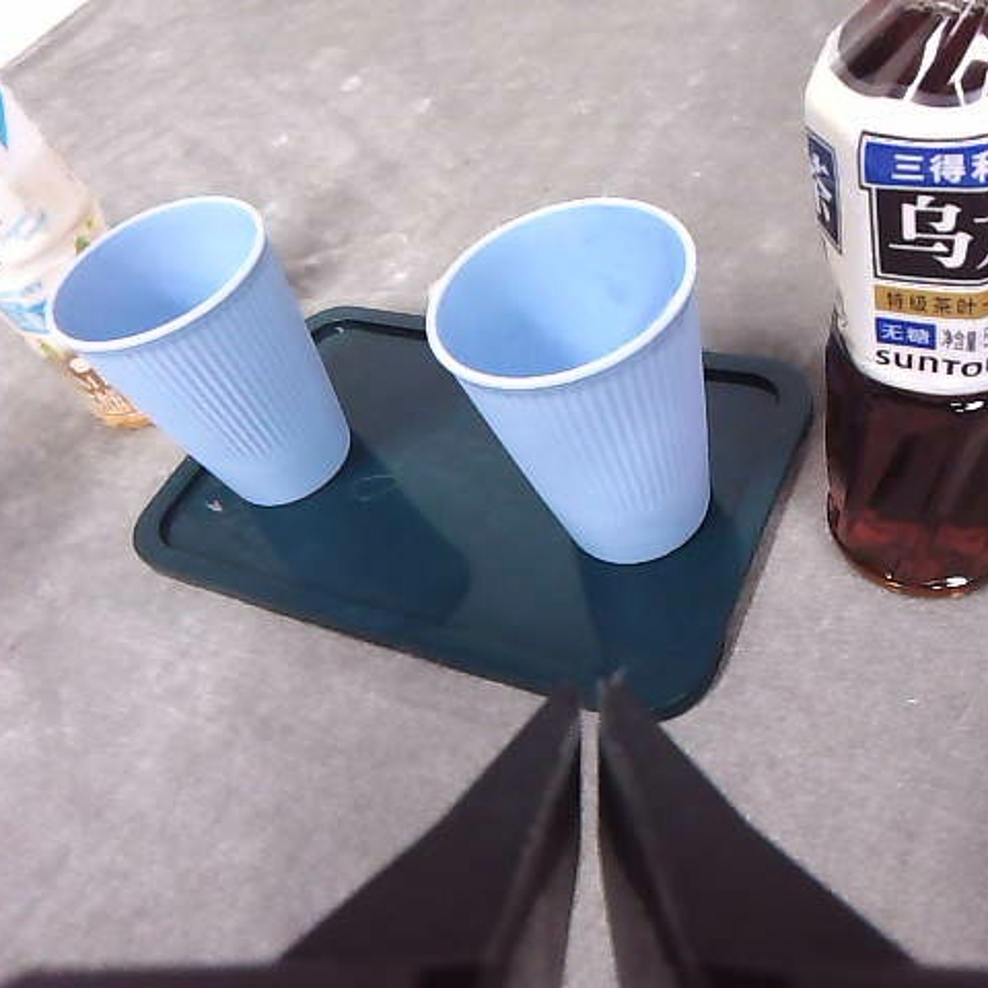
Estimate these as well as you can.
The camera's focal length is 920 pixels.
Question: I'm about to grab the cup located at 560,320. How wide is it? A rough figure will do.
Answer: Edge to edge, the cup located at 560,320 spans 7 centimeters.

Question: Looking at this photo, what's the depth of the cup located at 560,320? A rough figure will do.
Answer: The camera's distance to the cup located at 560,320 comes out to 32 centimeters.

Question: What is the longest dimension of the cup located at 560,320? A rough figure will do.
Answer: A ruler laid along the cup located at 560,320 would read about 12 centimeters.

